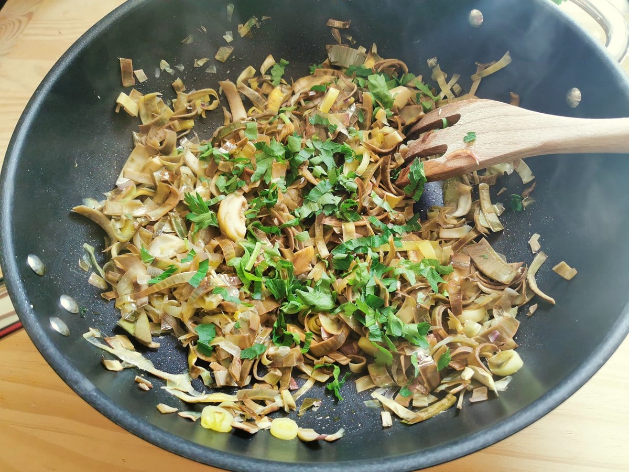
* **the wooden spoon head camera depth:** 274 millimeters
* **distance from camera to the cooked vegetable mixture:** 267 millimeters
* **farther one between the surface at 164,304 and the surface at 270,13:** The surface at 270,13
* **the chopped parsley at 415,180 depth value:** 281 millimeters
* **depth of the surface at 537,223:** 276 millimeters
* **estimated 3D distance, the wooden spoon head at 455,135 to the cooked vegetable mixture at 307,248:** 90 millimeters
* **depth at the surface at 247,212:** 277 millimeters
